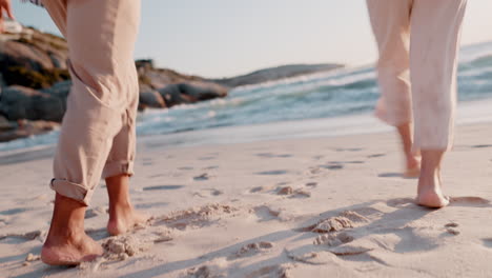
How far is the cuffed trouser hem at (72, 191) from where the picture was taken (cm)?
The depth is 210.8 cm.
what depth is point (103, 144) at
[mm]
Maybe 2162 mm.
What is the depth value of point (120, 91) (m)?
Maybe 2.232 m.
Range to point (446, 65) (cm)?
Point (446, 65) sits about 241.5 cm away.
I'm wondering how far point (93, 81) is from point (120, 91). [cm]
approx 11.5 cm
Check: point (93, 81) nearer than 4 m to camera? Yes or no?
yes
